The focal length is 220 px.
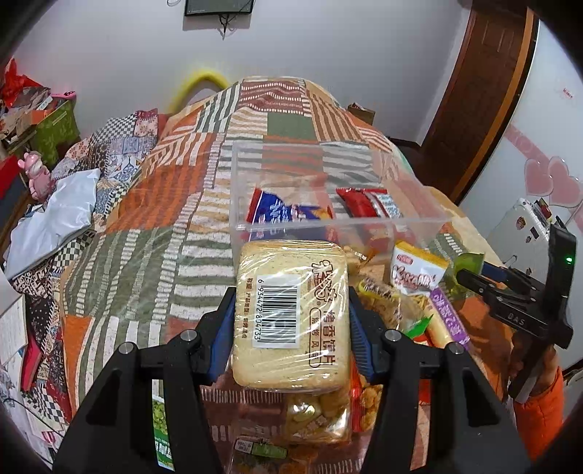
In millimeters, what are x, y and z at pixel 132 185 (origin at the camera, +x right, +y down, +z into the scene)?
(-377, -117, 422)

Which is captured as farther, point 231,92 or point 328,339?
point 231,92

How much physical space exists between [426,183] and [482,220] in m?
1.130

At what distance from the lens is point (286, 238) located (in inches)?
7.56

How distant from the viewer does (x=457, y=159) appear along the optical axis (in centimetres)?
159.0

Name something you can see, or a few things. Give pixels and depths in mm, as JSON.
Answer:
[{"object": "bin", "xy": [328, 222], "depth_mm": 191}, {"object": "bread pack", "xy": [290, 314], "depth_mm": 94}]

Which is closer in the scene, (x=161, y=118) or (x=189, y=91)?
(x=161, y=118)

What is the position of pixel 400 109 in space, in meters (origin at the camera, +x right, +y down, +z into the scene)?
(1.023, -1.190, 1.700)

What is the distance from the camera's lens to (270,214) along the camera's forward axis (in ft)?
0.793

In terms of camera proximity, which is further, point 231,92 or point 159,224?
point 231,92

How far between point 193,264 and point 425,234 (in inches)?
10.81

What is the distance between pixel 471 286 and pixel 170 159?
501mm

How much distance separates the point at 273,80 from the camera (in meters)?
0.562

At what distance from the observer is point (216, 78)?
3.694 ft

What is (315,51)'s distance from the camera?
1150 millimetres

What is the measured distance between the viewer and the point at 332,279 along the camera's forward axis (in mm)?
104

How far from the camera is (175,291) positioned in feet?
0.662

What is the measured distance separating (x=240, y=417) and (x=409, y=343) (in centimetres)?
15.3
